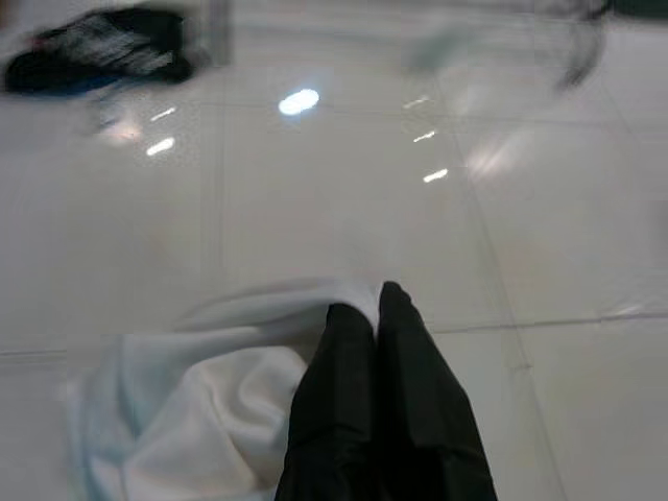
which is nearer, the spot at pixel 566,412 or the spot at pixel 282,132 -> The spot at pixel 566,412.
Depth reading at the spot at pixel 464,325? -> Approx. 32.8 inches.
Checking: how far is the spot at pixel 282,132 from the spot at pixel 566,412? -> Approx. 32.4 inches.
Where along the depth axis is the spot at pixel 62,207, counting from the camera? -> Approx. 32.7 inches.
